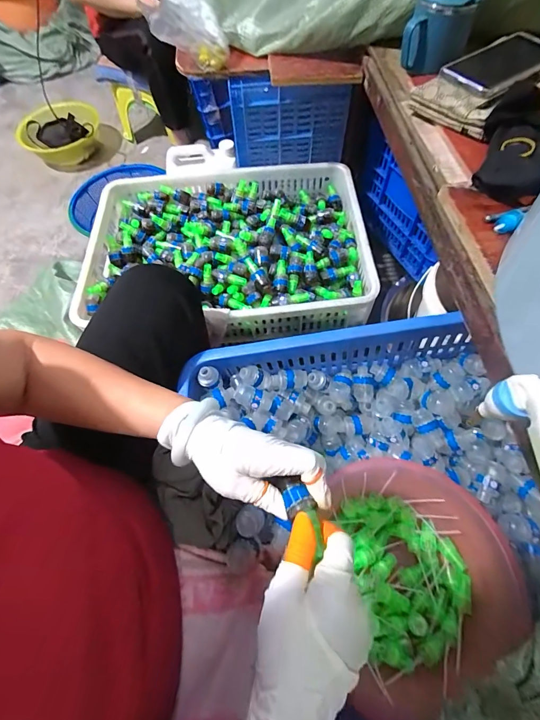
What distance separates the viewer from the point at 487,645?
390 millimetres

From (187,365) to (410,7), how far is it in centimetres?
66.0

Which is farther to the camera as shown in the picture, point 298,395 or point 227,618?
point 298,395

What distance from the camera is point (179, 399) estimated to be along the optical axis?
1.194ft

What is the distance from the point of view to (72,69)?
65.23 inches

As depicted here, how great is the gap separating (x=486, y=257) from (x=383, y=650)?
1.424ft

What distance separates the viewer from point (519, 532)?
19.32 inches

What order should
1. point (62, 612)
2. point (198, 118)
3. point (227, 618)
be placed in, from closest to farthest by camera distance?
point (62, 612)
point (227, 618)
point (198, 118)

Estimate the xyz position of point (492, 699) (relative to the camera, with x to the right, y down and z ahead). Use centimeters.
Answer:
(16.5, 24.8, 28.1)

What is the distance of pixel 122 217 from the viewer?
33.45 inches

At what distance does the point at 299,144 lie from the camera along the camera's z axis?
2.595 feet

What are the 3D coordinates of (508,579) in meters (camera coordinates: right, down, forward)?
(0.253, 0.228, 0.388)

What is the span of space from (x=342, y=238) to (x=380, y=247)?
1.061 feet

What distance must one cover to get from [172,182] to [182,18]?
0.31 m

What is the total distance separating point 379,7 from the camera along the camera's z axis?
0.51 meters

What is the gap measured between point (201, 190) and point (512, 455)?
830 millimetres

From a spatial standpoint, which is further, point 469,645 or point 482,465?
point 482,465

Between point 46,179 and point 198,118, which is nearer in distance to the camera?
point 198,118

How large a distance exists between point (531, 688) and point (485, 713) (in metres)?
0.04

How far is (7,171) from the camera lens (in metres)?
1.46

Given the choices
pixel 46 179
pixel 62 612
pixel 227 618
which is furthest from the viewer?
pixel 46 179

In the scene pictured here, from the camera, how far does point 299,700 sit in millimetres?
237

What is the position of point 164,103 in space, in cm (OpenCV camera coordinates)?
(-34.6, -85.0, 103.9)
